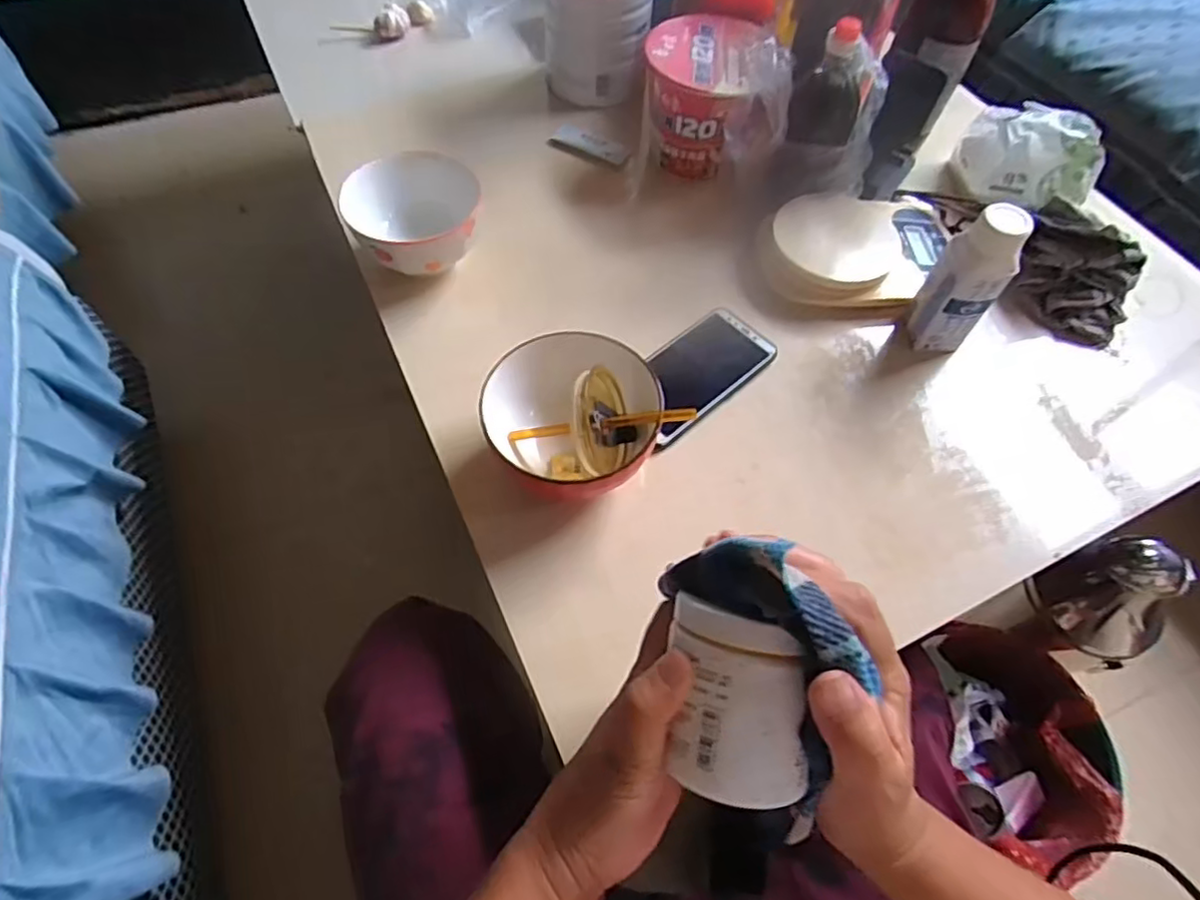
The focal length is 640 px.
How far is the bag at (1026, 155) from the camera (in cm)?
67.7
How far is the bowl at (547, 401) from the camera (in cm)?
49.6
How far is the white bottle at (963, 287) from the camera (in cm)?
55.5
